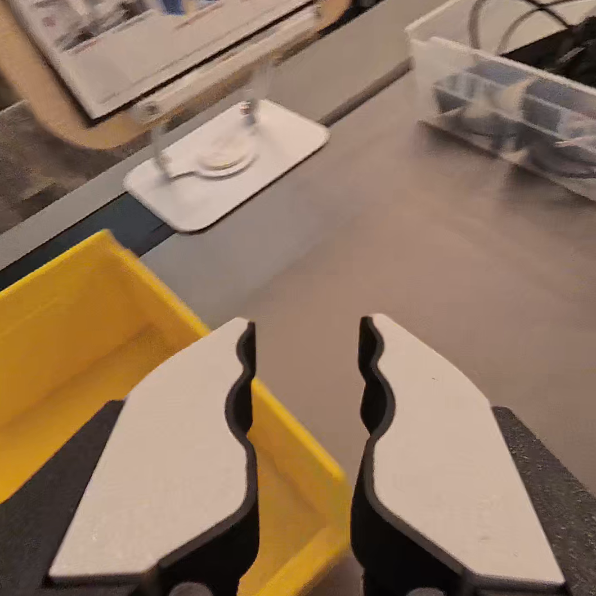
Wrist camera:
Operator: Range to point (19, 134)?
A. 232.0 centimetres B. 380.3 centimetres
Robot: A. 232.0 centimetres
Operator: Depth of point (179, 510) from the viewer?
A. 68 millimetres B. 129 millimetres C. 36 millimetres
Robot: A. 68 millimetres
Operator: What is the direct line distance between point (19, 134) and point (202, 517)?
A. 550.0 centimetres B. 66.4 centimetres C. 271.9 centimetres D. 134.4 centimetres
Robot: C. 271.9 centimetres
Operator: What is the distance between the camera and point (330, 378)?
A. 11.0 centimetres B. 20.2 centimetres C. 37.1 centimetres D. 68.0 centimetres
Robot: C. 37.1 centimetres
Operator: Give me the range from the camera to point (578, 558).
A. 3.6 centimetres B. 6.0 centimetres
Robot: B. 6.0 centimetres
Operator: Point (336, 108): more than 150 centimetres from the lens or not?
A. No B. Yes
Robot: A. No
